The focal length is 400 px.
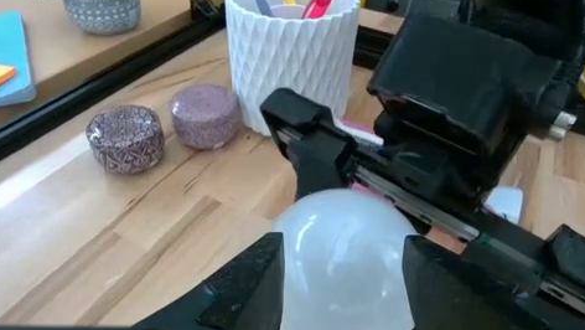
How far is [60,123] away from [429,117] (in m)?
0.386

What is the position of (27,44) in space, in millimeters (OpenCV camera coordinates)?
(-333, -152, 508)

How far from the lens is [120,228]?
312 millimetres

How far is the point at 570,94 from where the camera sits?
13.5 centimetres

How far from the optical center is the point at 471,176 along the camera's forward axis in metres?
0.172

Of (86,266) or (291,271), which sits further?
(86,266)

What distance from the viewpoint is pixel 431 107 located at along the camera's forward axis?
136 mm

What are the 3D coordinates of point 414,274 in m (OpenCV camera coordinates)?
(0.029, 0.026, 0.094)

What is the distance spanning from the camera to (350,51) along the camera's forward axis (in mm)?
366

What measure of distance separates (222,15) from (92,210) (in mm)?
370

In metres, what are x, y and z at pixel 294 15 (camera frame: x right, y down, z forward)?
(0.002, -0.143, 0.390)

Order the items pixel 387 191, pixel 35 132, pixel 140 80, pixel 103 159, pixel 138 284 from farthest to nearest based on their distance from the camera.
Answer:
pixel 140 80
pixel 35 132
pixel 103 159
pixel 138 284
pixel 387 191

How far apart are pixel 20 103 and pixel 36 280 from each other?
24.3 cm

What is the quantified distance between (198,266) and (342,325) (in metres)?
0.189

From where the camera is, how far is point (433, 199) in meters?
0.179

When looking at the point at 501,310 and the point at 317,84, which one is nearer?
the point at 501,310

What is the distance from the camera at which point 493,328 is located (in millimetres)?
61

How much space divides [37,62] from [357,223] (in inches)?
19.78

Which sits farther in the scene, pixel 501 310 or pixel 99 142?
pixel 99 142

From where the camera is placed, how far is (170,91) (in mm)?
463

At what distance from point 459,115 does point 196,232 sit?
233 mm

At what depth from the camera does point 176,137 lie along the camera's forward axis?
1.314 feet

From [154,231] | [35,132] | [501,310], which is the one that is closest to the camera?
[501,310]
